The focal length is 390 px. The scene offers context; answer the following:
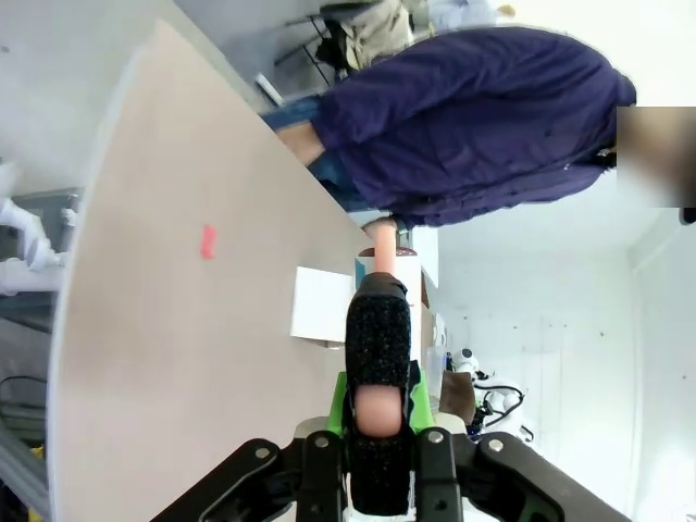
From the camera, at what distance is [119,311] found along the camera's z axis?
11.18 inches

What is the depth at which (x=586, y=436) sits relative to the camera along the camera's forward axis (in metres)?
3.011

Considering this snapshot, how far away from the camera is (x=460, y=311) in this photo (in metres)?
3.893

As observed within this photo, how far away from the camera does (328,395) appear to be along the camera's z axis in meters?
0.651

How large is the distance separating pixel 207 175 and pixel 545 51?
2.057 feet

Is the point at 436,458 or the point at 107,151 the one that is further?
the point at 107,151

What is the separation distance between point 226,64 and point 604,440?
13.787ft

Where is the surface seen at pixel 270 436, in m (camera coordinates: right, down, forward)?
(-0.103, 0.222, 0.476)

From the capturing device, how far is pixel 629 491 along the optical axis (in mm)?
2635

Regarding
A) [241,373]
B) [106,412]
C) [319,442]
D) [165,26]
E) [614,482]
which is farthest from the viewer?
[614,482]

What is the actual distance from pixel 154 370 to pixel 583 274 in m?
4.009

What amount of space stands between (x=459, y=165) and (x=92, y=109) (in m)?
1.143

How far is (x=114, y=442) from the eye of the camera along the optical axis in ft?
0.853

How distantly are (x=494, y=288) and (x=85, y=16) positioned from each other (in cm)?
388.1

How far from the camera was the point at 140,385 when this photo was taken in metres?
0.297

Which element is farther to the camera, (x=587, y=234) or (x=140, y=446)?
(x=587, y=234)

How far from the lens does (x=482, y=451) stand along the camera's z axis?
9.0cm

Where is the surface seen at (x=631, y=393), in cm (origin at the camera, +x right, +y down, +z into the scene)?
(268.6, 120.2, 294.1)

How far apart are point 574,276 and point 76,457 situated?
13.373ft

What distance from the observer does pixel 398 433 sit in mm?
106

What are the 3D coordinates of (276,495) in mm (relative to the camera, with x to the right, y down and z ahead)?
(-19, 61, 92)

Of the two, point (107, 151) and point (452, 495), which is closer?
point (452, 495)

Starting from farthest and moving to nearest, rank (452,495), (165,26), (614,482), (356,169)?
(614,482) → (356,169) → (165,26) → (452,495)
